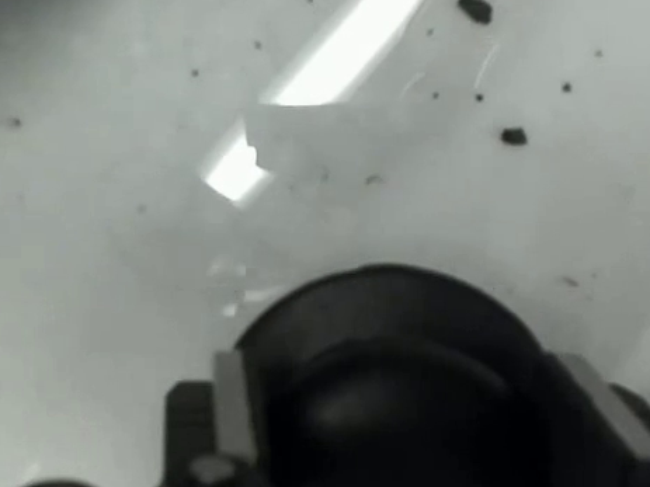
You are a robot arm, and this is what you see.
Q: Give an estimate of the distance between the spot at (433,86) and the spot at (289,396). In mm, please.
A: 79 millimeters
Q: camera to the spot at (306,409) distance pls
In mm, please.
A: 155 millimeters
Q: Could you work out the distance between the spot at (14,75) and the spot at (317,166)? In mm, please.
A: 64 millimeters
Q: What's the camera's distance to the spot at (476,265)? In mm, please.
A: 215 millimeters
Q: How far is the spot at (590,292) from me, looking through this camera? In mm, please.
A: 216 millimeters
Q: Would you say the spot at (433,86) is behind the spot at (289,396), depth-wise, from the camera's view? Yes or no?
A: yes
